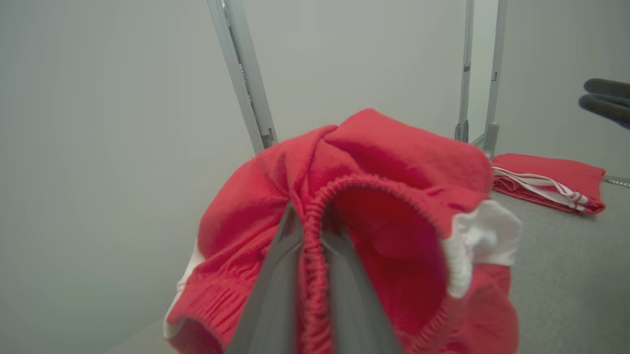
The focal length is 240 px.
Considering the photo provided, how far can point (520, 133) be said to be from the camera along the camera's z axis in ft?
3.283

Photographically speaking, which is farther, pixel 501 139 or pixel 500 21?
pixel 501 139

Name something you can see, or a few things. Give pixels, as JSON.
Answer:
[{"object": "gathered hem", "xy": [312, 255]}]

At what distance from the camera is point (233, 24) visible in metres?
0.530

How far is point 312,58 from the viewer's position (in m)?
0.662

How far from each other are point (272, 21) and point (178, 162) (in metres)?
0.393

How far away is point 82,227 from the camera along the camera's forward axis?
44.9 centimetres

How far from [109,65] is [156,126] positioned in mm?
129

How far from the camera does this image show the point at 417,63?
91.5cm

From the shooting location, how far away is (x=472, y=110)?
1210mm

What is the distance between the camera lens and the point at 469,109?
1219 mm

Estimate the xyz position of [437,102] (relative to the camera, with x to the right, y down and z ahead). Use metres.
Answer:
(0.542, -0.306, 1.064)

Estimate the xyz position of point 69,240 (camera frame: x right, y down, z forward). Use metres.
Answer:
(-0.465, 0.129, 0.439)

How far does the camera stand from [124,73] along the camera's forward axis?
1.423 feet

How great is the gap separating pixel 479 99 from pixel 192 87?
1256 millimetres

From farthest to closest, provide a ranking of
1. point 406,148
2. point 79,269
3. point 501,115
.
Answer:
point 501,115
point 79,269
point 406,148

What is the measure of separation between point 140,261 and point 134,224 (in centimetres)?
9.0

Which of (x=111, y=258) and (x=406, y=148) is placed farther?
(x=111, y=258)
